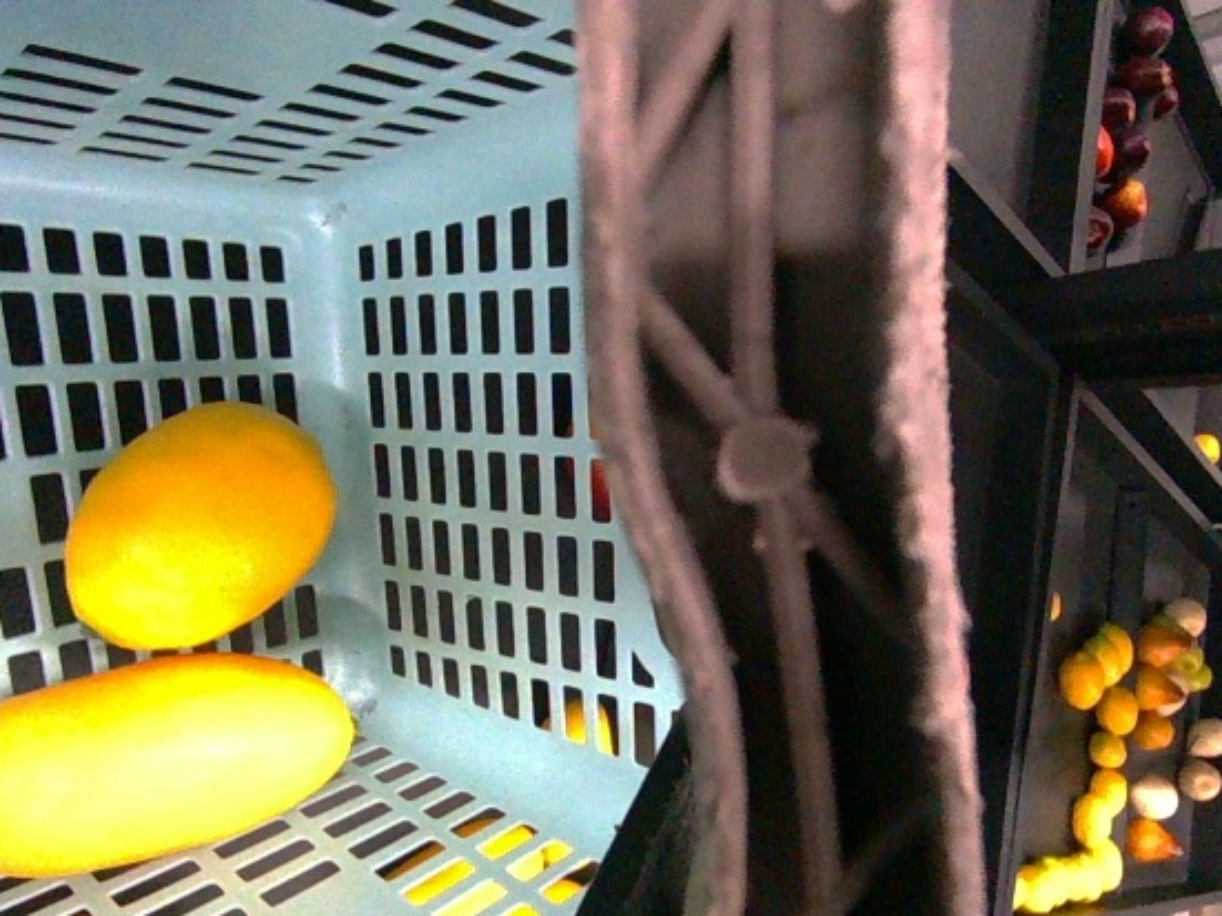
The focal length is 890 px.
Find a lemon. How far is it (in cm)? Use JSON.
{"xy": [196, 522], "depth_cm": 25.2}
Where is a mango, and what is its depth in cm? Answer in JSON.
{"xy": [140, 761], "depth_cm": 24.9}
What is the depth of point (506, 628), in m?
0.307
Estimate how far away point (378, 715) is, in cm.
35.5
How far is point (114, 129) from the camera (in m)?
0.234
